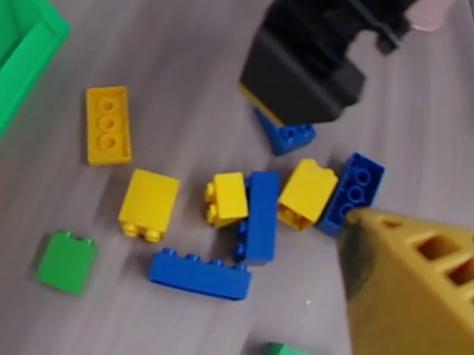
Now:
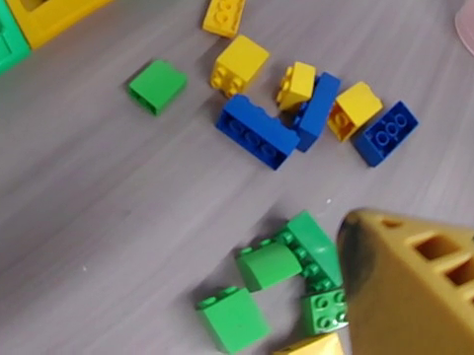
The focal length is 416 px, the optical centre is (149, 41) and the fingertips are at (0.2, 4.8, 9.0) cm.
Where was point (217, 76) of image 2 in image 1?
[128, 230]
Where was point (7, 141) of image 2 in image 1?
out of view
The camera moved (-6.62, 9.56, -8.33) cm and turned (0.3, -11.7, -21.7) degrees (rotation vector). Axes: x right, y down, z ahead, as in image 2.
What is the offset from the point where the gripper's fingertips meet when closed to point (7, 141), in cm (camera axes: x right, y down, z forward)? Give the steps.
Same point in image 1: out of view, so can't triangulate
Depth: about 31.3 cm
Right of the camera: about -11.5 cm
Down from the camera: about 8.1 cm
Offset = (right, down, depth) - fingertips = (-11.5, 8.1, 31.3) - (0.2, 4.8, 9.0) = (-11.7, 3.3, 22.3) cm
Between the fingers? no
